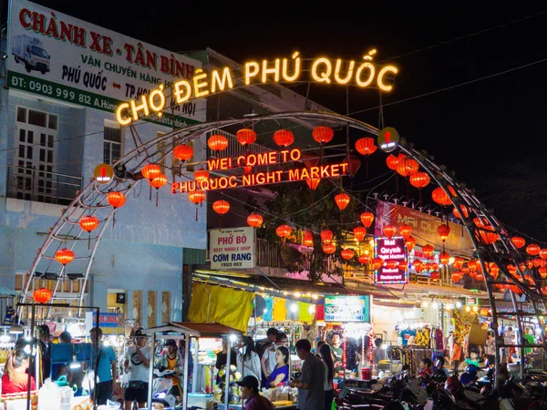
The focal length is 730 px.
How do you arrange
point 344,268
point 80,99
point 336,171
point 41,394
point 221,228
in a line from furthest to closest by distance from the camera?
point 344,268
point 221,228
point 80,99
point 336,171
point 41,394

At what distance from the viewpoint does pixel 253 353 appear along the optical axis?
54.2ft

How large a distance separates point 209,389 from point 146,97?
304 inches

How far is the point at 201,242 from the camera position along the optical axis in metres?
24.9

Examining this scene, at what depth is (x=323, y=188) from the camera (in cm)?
2905

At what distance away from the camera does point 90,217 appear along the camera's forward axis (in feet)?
61.4

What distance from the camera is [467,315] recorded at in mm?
43219

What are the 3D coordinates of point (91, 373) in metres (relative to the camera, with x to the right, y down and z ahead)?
(-3.69, 3.42, 14.84)

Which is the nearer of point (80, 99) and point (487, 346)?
point (80, 99)

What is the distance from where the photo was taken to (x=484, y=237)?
62.5 feet

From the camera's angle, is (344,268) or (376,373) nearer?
(376,373)

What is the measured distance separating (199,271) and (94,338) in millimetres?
11698

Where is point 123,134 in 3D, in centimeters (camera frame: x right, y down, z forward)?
(-469, -221, 2284)

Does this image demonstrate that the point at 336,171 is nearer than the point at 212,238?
Yes

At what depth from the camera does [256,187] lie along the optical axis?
30016mm

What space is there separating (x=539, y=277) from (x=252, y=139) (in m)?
33.8

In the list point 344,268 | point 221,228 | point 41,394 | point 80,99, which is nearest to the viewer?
point 41,394

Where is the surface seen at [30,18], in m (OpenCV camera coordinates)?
(-6.64, -5.10, 19.98)

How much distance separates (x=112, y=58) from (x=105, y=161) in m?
3.14

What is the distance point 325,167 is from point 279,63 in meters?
2.66

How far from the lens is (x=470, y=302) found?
39.4 metres

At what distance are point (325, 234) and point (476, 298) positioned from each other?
16566 millimetres

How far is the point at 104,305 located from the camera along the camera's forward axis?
21922mm
